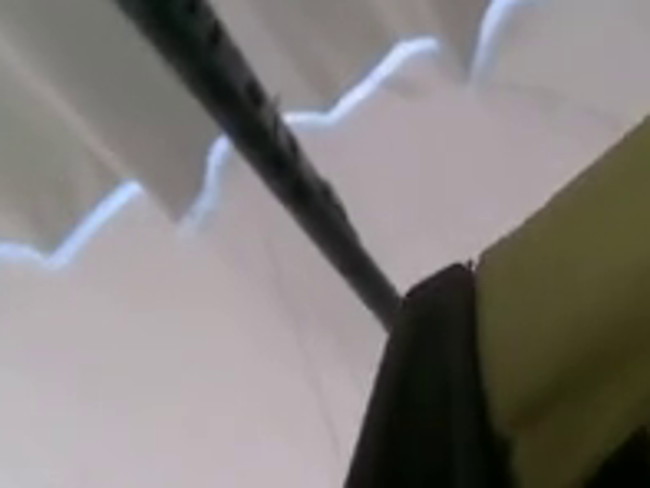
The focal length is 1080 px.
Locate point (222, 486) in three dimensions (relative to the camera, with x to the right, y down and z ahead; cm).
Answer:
(-11.4, 27.8, 121.3)

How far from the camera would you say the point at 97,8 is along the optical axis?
125.5 cm

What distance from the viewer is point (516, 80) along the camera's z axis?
1344 mm

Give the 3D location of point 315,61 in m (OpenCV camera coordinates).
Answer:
(-0.009, -0.228, 1.376)

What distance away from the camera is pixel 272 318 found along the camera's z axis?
4.281 feet

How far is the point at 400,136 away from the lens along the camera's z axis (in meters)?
1.372

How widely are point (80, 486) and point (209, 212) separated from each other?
0.387 m

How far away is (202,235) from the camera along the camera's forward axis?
1.412 meters

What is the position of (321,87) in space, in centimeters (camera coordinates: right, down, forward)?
(-0.1, -19.9, 140.8)

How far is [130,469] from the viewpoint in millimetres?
1271

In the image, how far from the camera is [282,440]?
121.4cm

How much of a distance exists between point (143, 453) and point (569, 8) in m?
0.765

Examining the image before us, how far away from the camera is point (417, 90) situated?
1.399 meters

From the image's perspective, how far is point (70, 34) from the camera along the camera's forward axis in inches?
49.33
